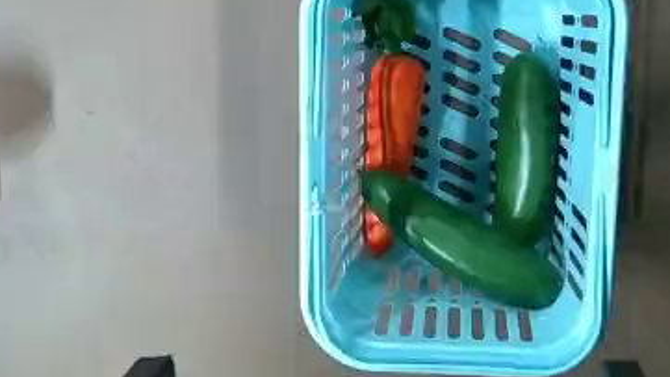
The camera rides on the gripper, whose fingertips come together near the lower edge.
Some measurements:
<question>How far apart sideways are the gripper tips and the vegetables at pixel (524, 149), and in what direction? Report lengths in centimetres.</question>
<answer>right 7.7 centimetres</answer>
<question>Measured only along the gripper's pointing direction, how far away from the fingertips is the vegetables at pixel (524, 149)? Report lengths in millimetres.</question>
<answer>398 millimetres</answer>
